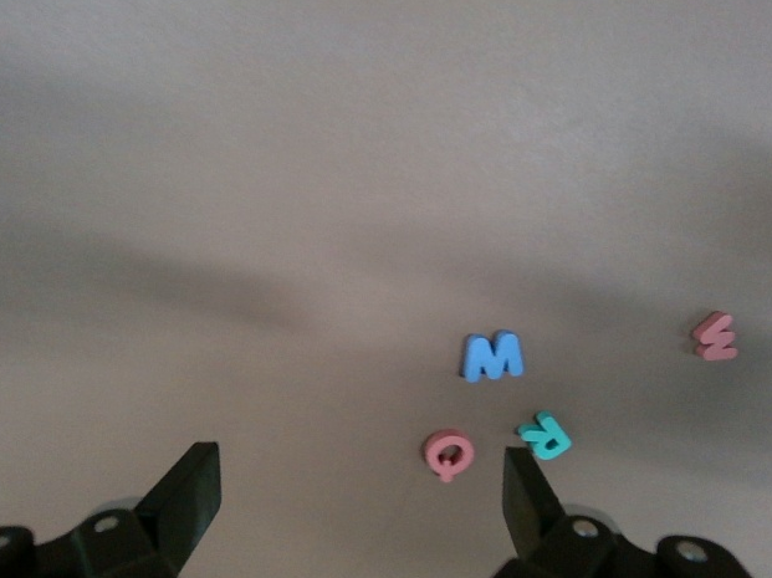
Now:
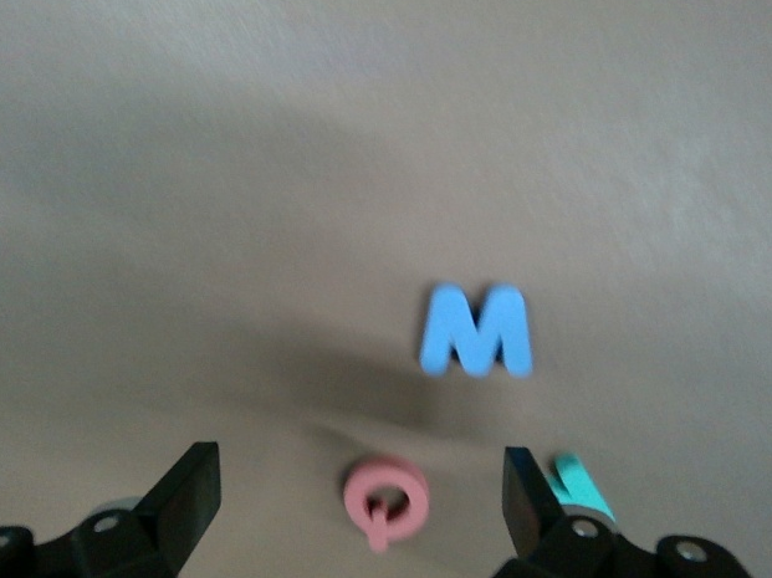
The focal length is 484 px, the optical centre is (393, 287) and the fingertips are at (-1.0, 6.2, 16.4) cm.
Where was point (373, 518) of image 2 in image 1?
[443, 464]
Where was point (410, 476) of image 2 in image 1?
[462, 438]
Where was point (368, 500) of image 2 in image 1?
[439, 455]
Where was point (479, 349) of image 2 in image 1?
[496, 366]
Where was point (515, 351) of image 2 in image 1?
[514, 365]
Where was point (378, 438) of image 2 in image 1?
[441, 418]
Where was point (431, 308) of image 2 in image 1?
[469, 349]
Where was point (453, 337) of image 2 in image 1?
[482, 362]
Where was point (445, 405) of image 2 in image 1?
[479, 397]
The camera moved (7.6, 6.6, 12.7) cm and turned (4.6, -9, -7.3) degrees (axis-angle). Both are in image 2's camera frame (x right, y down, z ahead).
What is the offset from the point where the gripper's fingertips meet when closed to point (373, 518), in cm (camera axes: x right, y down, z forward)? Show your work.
Match in image 1: (443, 464)
Lens distortion: small
Corrected for the turn = (443, 464) rotated by (-4.6, 9, 7.3) degrees = (497, 525)
Parallax in x = 497 - 373 = 124 px
Pixels from centre = 497 - 393 = 104 px
Depth = (focal length · move right - pixels from centre · move ahead) / parallax = (484 · 7.6 - 104 · 12.7) / 124 = (3678.4 - 1320.8) / 124 = 2357.6 / 124 = 19.0 cm
Right of the camera = (x - centre x) · depth / focal length = (373 - 393) · 19.0 / 484 = -0.8 cm
Down from the camera = (y - centre y) · depth / focal length = (518 - 287) · 19.0 / 484 = 9.1 cm
Offset = (right, down, depth) - fingertips = (-0.8, 9.1, 19.0) - (-1.0, 6.2, 16.4) = (0.2, 2.9, 2.6) cm
Between the fingers? no
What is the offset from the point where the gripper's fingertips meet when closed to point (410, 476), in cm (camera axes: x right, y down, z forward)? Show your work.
Match in image 1: (462, 438)
Lens distortion: small
Corrected for the turn = (462, 438) rotated by (-4.6, 9, 7.3) degrees = (521, 501)
Parallax in x = 521 - 410 = 111 px
Pixels from centre = 521 - 393 = 128 px
Depth = (focal length · move right - pixels from centre · move ahead) / parallax = (484 · 7.6 - 128 · 12.7) / 111 = (3678.4 - 1625.6) / 111 = 2052.8 / 111 = 18.5 cm
Right of the camera = (x - centre x) · depth / focal length = (410 - 393) · 18.5 / 484 = 0.6 cm
Down from the camera = (y - centre y) · depth / focal length = (476 - 287) · 18.5 / 484 = 7.2 cm
Offset = (right, down, depth) - fingertips = (0.6, 7.2, 18.5) - (-1.0, 6.2, 16.4) = (1.6, 1.0, 2.1) cm
Between the fingers? no
